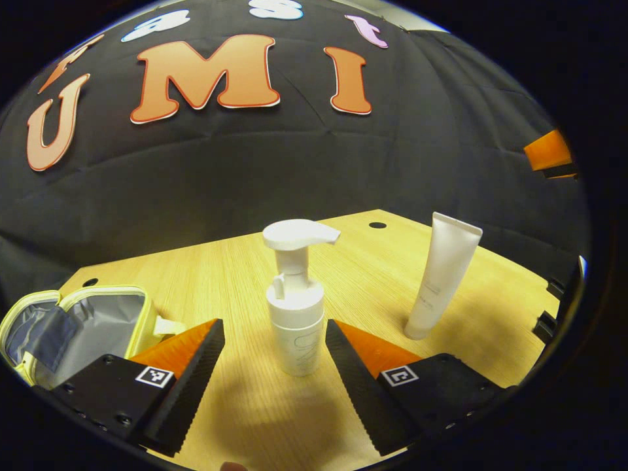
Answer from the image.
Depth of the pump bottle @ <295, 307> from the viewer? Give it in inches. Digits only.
5.2
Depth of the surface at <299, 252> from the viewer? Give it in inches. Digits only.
4.9
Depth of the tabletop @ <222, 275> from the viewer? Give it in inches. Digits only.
16.3
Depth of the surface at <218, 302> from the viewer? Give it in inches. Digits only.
12.8
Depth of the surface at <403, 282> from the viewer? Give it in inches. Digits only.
14.6
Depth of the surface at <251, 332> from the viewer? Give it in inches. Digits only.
10.2
